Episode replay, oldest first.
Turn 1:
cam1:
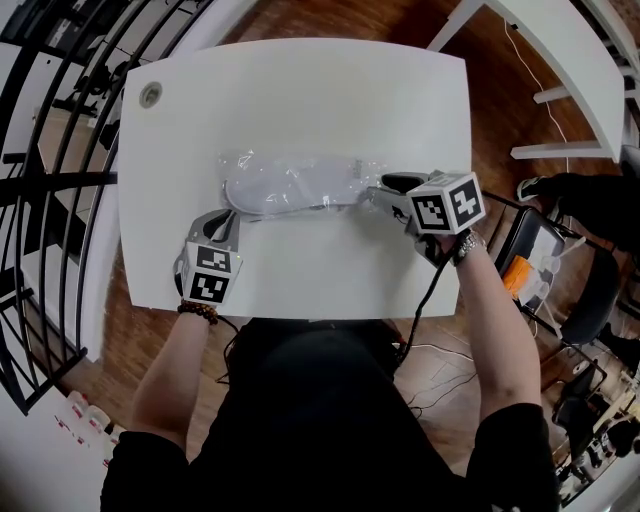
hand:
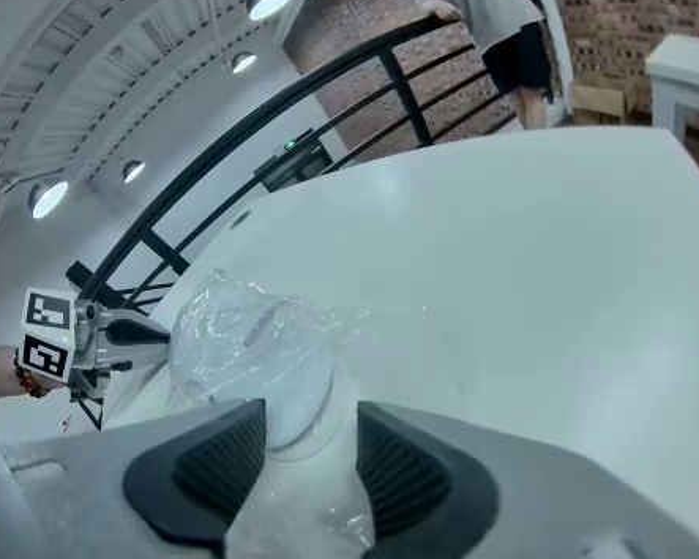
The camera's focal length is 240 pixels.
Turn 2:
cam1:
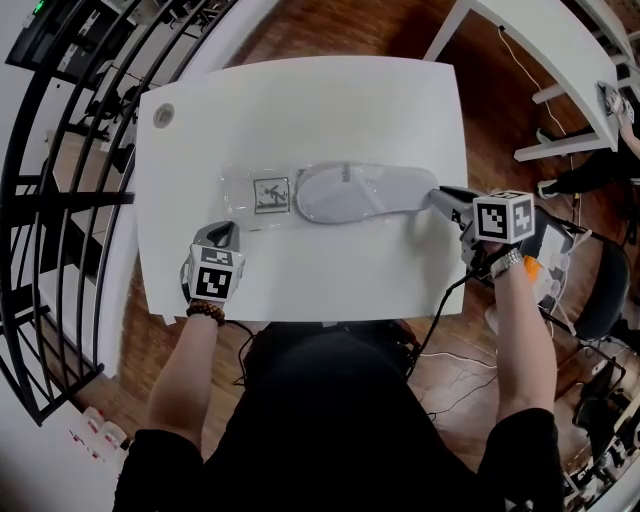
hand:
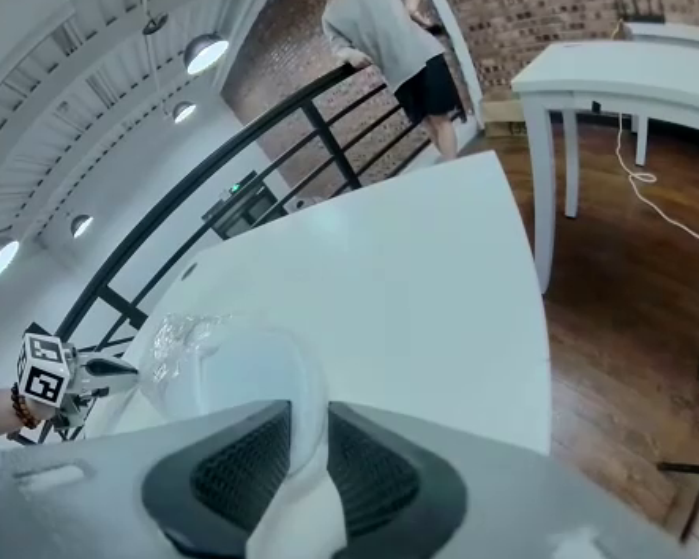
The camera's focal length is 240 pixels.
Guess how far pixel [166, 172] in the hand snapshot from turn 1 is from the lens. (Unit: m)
3.86
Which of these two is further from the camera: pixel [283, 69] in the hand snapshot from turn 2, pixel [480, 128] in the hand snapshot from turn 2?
pixel [283, 69] in the hand snapshot from turn 2
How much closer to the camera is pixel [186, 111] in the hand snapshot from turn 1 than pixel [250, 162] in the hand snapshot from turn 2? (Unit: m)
1.53
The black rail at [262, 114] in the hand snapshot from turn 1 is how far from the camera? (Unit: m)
0.81
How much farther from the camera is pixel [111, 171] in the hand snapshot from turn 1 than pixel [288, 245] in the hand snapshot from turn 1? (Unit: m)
2.89
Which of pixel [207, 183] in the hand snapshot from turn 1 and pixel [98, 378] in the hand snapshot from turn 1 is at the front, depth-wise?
pixel [98, 378] in the hand snapshot from turn 1
